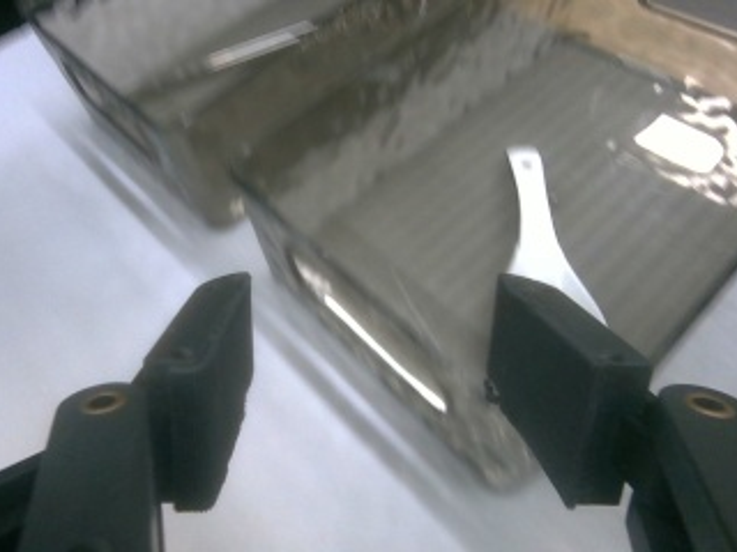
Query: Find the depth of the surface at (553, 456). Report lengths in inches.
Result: 3.2 in.
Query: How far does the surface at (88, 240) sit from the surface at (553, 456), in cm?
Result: 26.8 cm.
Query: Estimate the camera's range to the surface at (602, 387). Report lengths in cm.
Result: 7.2 cm.
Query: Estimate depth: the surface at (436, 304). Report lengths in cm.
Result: 23.7 cm.
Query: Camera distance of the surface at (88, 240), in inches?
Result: 10.5 in.
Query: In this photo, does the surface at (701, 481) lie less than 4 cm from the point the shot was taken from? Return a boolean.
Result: False
